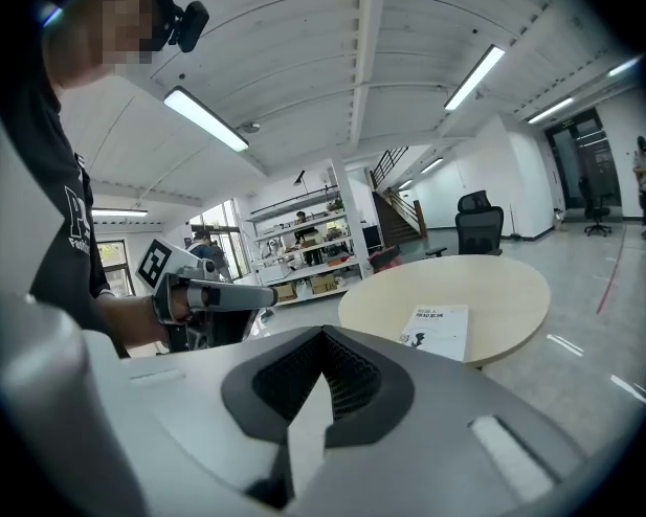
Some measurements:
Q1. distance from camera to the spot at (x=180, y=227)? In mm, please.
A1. 4249

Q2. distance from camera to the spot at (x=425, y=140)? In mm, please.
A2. 2566

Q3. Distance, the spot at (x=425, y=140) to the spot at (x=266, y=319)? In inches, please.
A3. 191.5

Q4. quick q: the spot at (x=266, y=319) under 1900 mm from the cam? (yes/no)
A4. no

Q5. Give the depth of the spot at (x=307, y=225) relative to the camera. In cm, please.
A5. 271.3

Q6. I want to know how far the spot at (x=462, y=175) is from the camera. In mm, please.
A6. 3223

